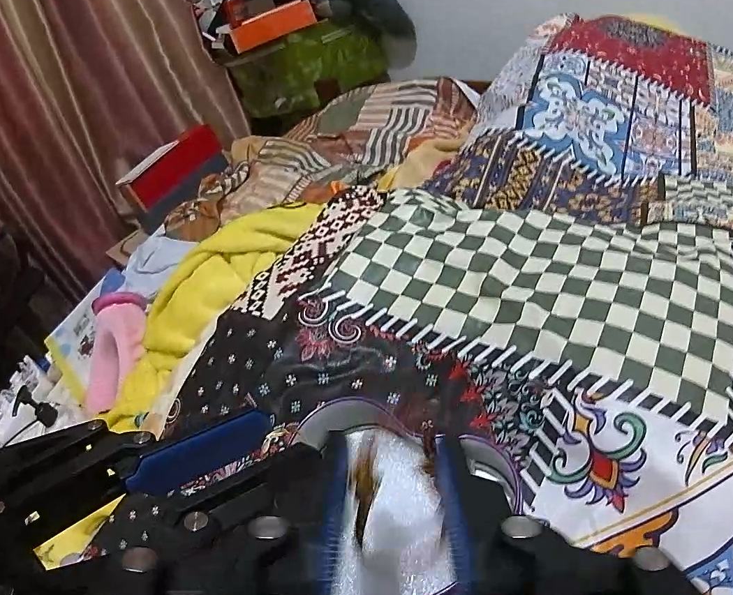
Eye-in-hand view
How much more remote from the camera is the spot at pixel 120,287 than the quilt at 541,282?
[A] 1133 millimeters [B] 522 millimeters
Answer: B
Checking: how far is the spot at pixel 626,521 from my camera right now?
[A] 52 millimeters [B] 218 millimeters [C] 84 millimeters [D] 135 millimeters
Answer: D
Depth comparison between the spot at pixel 699,51 and the spot at pixel 704,455: which is farther?
[A] the spot at pixel 699,51 [B] the spot at pixel 704,455
Answer: A
How far away from the viewer does the spot at pixel 72,199 sit?
[A] 837 millimeters [B] 1290 millimeters
Answer: B
How far is the spot at pixel 704,455 located from the quilt at 541,282?
[A] 485 millimeters [B] 247 millimeters [C] 126 millimeters [D] 954 millimeters
Answer: C
Estimate how far from the lens the spot at pixel 362,153 is.
[A] 1223 millimeters [B] 863 millimeters
Answer: B
What's the distance between the spot at pixel 699,51 and the spot at pixel 575,214?
[A] 788 millimeters [B] 243 millimeters [C] 437 millimeters
Answer: C
